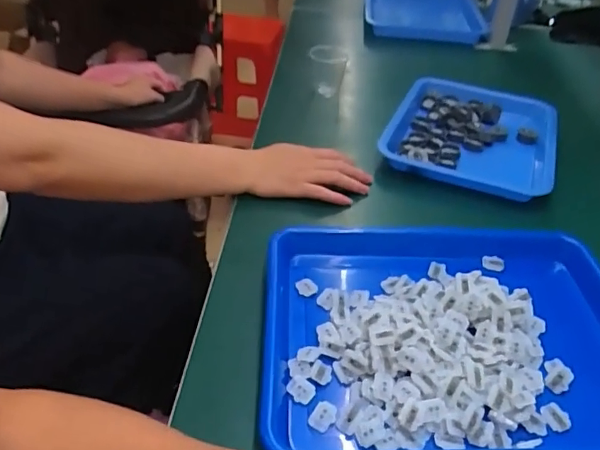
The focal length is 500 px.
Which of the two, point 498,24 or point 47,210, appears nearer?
point 47,210

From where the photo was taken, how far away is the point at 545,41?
1.064 meters

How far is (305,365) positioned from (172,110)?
71.4 cm

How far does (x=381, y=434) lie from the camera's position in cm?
36.2

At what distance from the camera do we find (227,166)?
572 mm

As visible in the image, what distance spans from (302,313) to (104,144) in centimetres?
25.5

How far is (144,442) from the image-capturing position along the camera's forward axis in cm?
29.0

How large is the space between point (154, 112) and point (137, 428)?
77.7 cm

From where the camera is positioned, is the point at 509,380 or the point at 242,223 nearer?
the point at 509,380

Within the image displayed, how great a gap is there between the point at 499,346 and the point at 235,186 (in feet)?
1.077

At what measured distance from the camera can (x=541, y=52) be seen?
3.487ft

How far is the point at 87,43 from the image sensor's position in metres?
1.428

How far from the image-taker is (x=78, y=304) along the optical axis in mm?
657

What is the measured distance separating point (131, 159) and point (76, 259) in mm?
272

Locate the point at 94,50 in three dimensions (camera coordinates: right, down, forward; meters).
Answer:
(-0.575, -0.489, 1.443)

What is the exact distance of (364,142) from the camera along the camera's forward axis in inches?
29.40

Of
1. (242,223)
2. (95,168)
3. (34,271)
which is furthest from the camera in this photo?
(34,271)

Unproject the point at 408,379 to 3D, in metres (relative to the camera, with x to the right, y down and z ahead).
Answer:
(0.086, 0.123, 0.394)

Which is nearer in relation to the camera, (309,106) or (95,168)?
(95,168)

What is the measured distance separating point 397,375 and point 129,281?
0.435 metres

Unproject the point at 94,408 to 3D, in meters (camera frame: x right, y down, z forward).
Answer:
(-0.128, 0.114, 0.319)

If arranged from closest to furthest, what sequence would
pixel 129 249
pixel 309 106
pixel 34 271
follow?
pixel 34 271
pixel 129 249
pixel 309 106

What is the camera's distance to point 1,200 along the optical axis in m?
0.711
